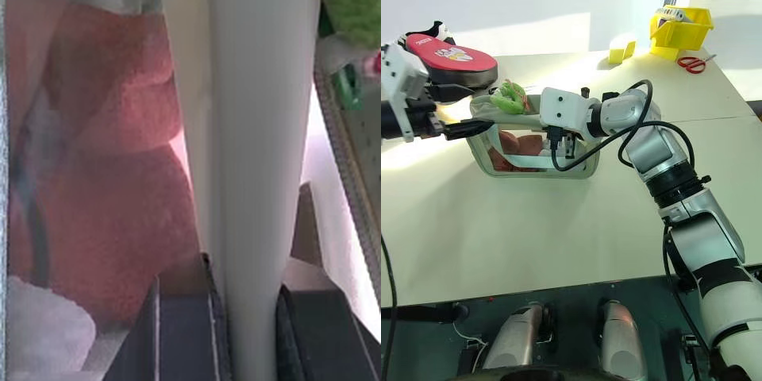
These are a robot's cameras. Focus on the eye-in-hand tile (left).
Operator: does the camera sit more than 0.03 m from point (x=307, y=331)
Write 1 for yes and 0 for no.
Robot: 1
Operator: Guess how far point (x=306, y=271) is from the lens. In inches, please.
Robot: 3.1 in
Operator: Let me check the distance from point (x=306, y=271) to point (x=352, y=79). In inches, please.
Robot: 1.5 in
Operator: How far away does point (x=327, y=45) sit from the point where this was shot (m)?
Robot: 0.098 m
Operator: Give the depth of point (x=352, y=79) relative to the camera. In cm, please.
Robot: 10.3 cm
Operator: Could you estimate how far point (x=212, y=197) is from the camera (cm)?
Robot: 7.9 cm
